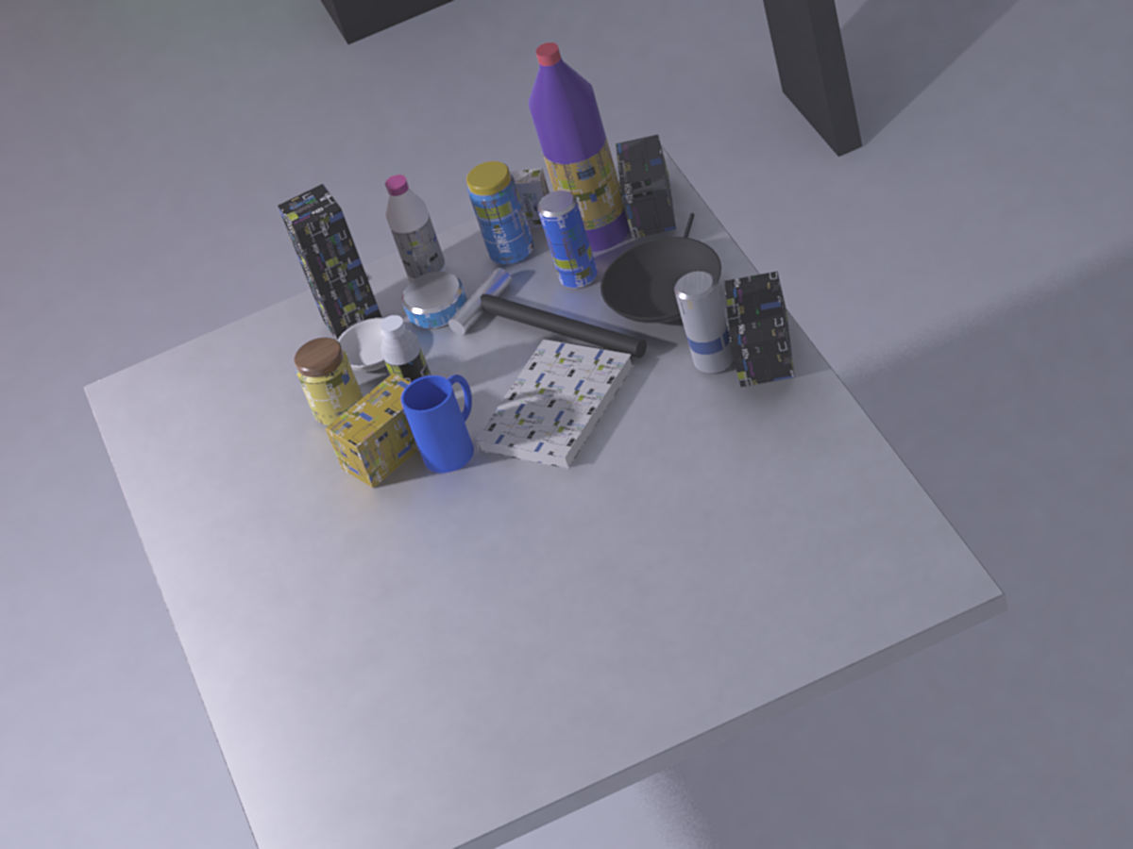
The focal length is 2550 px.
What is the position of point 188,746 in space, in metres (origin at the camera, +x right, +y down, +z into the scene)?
(-0.608, 0.519, 4.095)

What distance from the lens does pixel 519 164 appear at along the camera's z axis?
5013mm

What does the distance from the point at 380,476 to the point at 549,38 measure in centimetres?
224.8

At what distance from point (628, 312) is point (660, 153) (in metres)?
0.263

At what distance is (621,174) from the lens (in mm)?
3468

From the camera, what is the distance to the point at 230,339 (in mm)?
3528

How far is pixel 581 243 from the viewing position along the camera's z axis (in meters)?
3.386

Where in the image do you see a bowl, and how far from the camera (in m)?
(654, 277), 3.406 m

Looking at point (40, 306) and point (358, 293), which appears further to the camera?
point (40, 306)

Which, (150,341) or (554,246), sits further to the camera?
(150,341)

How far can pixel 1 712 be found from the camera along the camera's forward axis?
4.249 metres

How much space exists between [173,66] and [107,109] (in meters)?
0.180

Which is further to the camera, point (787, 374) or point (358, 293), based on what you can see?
point (358, 293)

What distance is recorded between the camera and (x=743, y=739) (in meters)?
3.843

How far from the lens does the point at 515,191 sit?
3.442 m

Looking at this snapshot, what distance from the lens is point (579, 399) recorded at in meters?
3.242

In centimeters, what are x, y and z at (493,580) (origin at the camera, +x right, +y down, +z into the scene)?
(-8.8, 18.9, 307.4)

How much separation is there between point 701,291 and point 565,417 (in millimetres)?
239
